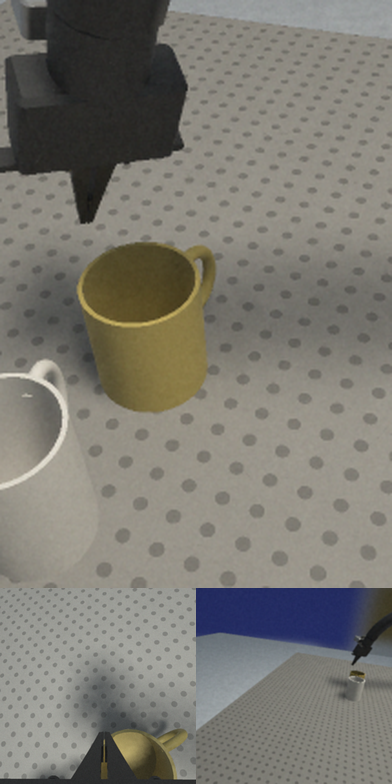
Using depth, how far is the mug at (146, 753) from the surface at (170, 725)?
5.8 centimetres
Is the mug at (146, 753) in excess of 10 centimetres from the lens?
yes
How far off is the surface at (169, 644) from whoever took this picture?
26.3 centimetres
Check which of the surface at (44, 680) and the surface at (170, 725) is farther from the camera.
the surface at (44, 680)
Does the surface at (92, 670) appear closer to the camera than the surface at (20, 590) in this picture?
yes
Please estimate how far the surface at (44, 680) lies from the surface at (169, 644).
24.8 centimetres
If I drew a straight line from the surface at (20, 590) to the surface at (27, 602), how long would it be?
5.0 centimetres
